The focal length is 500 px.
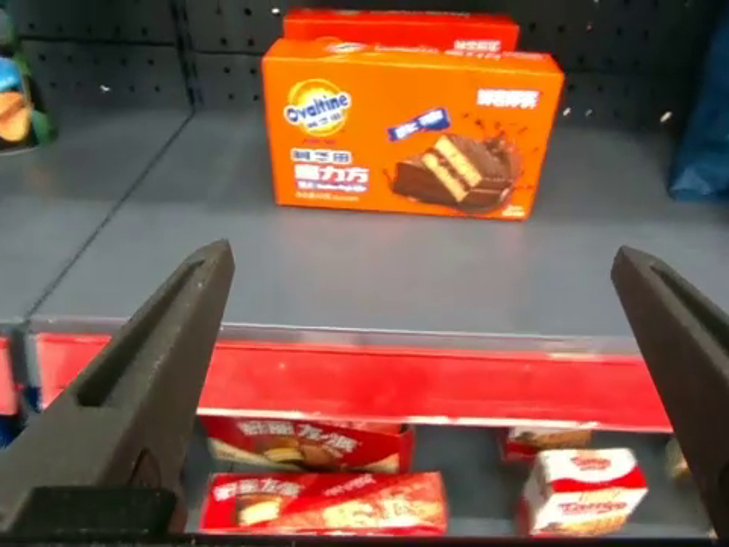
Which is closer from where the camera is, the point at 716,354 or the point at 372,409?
the point at 716,354

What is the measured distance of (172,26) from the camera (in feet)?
1.484

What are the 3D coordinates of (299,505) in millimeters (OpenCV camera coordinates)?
(-61, 222, 480)

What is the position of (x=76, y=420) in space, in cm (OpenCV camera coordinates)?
(-4.1, 2.1, 7.3)

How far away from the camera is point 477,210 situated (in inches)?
14.20

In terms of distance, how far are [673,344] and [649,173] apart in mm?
387

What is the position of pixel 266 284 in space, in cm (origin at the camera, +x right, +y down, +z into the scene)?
(-5.8, 0.7, 29.8)

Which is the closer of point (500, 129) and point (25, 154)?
point (500, 129)

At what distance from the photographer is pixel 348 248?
1.077ft

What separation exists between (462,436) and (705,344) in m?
0.599

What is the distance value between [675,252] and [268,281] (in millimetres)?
271

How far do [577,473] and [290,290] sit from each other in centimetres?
39.4

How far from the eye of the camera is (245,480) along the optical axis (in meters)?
0.501

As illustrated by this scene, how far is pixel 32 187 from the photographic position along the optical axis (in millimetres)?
377

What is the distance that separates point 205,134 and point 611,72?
15.22 inches

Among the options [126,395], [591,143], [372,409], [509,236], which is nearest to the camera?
[126,395]

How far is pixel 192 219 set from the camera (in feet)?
1.147

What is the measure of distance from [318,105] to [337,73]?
2.4 cm

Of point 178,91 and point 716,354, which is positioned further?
point 178,91

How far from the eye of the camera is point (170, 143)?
436 mm

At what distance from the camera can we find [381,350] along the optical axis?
0.262 metres

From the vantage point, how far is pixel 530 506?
54.3cm

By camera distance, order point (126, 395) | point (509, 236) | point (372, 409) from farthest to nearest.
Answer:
point (509, 236) > point (372, 409) > point (126, 395)
